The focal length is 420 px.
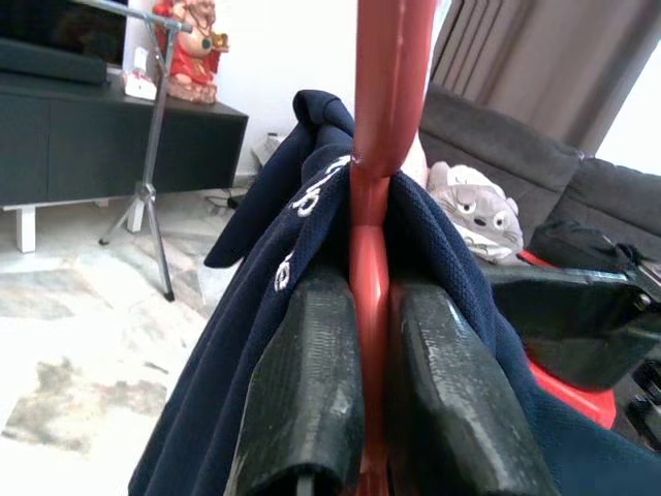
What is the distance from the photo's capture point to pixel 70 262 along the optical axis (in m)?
1.282

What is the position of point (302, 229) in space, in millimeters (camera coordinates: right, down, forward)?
(-6, -4, 85)

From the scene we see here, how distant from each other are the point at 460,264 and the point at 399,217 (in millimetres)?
15

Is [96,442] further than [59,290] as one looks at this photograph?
No

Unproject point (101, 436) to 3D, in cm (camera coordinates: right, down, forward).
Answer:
(-48.0, 39.2, 86.1)

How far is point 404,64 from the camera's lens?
0.214ft

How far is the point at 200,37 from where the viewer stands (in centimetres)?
151.2

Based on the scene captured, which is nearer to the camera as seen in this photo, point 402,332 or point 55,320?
point 402,332

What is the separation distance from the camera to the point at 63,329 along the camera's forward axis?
1.057 meters

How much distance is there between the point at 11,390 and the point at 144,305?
0.392 m

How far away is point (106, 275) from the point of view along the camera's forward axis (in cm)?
128.7

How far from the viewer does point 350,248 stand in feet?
0.275

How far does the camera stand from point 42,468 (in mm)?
780

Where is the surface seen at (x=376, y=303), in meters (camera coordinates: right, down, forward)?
(0.008, 0.010, 0.076)

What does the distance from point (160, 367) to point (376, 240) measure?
1.110 metres

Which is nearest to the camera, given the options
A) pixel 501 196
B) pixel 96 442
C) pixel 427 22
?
pixel 427 22

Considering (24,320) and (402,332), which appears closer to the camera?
(402,332)

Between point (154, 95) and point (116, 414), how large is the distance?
3.180ft

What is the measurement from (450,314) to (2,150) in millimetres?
1272

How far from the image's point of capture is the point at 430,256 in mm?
80

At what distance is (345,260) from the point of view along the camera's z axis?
0.084 metres

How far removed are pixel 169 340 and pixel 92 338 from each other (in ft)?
0.615

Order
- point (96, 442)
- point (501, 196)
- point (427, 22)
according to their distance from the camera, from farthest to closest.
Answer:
point (501, 196) > point (96, 442) > point (427, 22)
